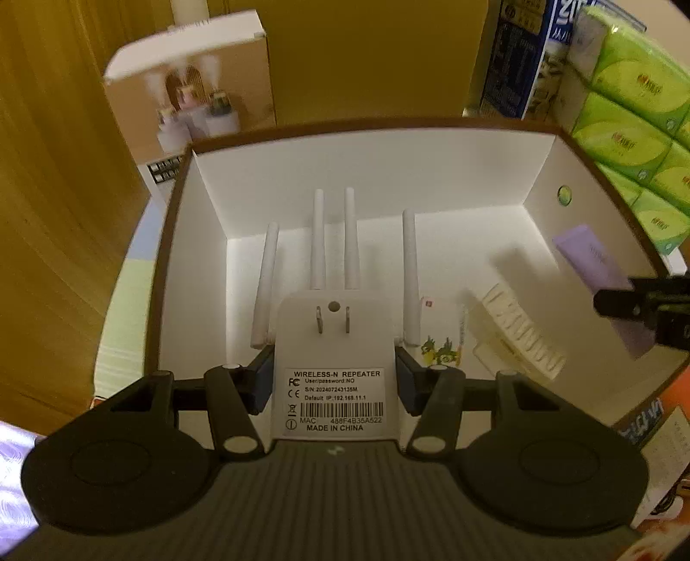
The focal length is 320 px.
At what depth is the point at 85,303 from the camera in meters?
0.23

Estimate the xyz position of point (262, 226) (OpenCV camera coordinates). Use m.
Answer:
(-0.068, -0.045, 0.293)

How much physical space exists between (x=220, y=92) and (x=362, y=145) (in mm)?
118

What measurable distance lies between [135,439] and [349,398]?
8.5 cm

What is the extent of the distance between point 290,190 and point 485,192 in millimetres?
198

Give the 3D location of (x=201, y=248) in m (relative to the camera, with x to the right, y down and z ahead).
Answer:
(-0.098, -0.019, 0.220)

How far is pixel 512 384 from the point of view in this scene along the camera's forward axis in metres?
0.08

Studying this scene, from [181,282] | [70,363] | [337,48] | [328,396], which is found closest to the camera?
[328,396]

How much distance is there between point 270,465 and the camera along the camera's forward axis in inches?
2.11

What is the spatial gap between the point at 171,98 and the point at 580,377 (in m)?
0.41

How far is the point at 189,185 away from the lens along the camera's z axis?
0.668ft

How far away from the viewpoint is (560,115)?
282mm

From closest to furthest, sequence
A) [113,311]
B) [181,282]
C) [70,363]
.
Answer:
[181,282]
[70,363]
[113,311]

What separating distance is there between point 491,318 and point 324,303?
13.4 cm

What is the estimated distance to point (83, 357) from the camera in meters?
0.21

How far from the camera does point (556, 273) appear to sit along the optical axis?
0.28 metres

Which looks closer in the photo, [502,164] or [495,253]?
[502,164]

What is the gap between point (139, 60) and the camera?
0.561 feet

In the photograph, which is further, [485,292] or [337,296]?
[485,292]

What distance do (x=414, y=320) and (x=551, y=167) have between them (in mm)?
254

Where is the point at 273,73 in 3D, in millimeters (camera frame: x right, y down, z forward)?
(-75, -241, 327)

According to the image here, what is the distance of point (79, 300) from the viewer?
0.710 feet

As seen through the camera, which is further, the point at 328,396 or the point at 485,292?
the point at 485,292
